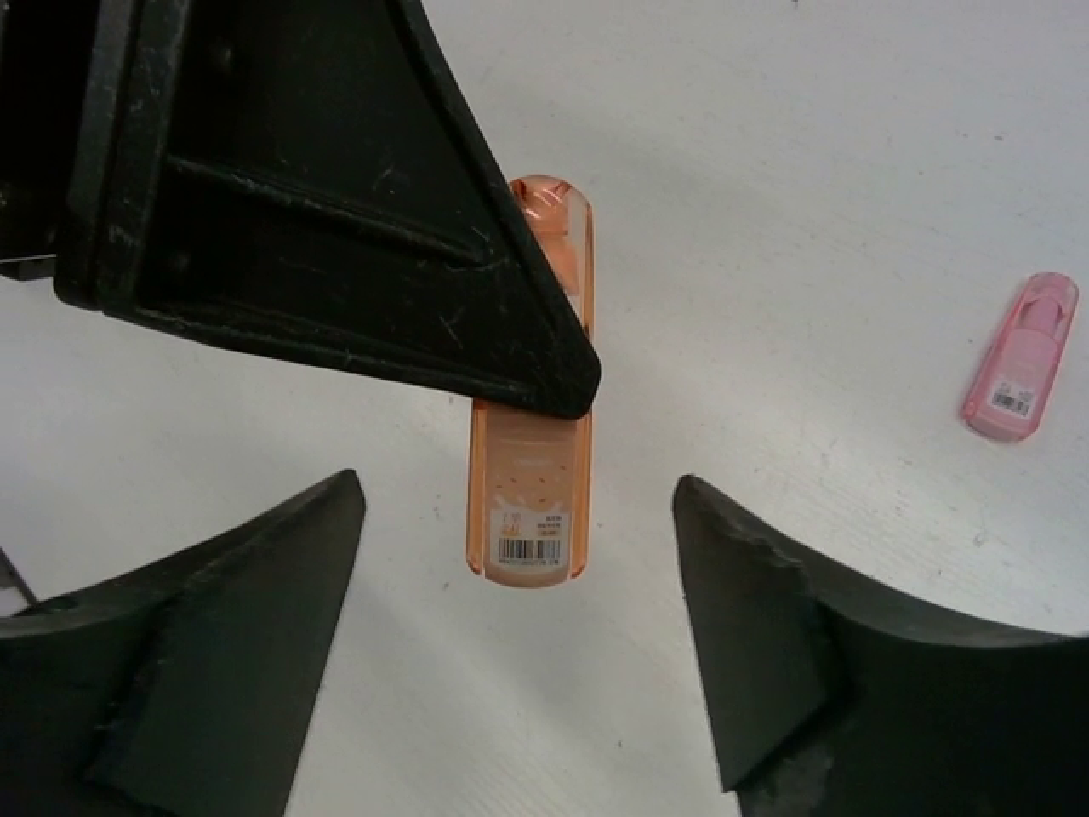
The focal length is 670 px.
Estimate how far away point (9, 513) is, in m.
0.343
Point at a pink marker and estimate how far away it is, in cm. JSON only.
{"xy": [1008, 399], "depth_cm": 27.0}
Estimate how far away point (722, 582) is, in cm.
11.2
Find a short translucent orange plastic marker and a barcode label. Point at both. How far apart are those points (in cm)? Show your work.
Short translucent orange plastic marker: at (528, 458), depth ≈ 13.6 cm
Barcode label: at (516, 552), depth ≈ 13.8 cm
Gap in the image plane ≈ 2.0 cm
Depth gap = 13.8 - 13.6 = 0.2 cm
Distance = √(gap in the image plane² + depth gap²) = √(2.0² + 0.2²) = 2.0 cm
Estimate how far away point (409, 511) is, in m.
0.307
